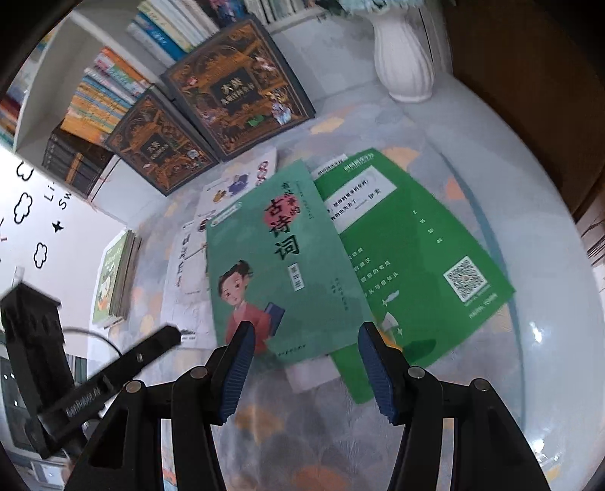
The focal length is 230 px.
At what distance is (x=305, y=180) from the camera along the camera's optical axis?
0.873 feet

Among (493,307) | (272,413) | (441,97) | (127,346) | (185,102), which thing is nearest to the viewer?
(493,307)

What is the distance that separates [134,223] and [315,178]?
0.65 meters

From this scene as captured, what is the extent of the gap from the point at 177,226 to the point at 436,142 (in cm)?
44.9

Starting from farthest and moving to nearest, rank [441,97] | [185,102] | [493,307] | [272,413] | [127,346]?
1. [127,346]
2. [185,102]
3. [441,97]
4. [272,413]
5. [493,307]

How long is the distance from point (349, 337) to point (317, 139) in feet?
0.90

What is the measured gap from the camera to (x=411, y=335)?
0.16 metres

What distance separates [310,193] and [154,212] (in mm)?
483

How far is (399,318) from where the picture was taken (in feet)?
0.56

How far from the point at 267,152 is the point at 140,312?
38.3 cm

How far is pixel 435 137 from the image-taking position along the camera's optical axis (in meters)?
0.22

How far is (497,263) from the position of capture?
0.15m

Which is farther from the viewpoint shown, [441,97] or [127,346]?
[127,346]

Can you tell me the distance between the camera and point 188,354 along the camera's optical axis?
26.3 cm

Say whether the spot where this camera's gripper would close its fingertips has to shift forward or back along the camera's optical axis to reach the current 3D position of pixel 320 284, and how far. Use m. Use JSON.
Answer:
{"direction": "forward", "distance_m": 0.075}

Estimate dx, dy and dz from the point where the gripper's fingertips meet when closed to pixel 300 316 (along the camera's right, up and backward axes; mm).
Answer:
(-5, -9, -75)

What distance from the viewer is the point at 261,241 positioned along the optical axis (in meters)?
0.26

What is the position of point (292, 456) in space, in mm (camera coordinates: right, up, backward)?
(-11, -183, -167)

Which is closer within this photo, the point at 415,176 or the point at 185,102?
the point at 415,176

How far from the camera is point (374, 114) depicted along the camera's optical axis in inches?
10.98

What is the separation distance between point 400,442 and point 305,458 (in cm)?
8.9

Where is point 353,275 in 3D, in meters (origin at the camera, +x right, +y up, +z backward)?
(0.043, -0.009, -0.200)

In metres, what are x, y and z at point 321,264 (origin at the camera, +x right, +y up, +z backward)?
(0.016, 0.001, -0.213)

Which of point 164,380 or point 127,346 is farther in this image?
point 127,346

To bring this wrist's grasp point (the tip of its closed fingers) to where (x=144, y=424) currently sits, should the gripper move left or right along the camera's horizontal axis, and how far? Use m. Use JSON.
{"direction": "left", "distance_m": 0.053}

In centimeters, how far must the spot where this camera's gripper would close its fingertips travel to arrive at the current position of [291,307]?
8.2

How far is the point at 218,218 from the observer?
31.9 cm
